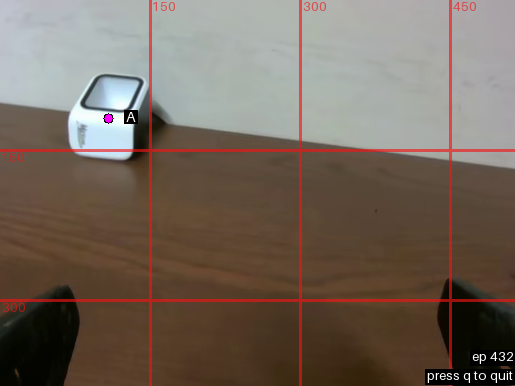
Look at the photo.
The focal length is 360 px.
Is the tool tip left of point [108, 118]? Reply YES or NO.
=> NO
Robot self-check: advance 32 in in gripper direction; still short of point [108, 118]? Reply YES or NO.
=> NO
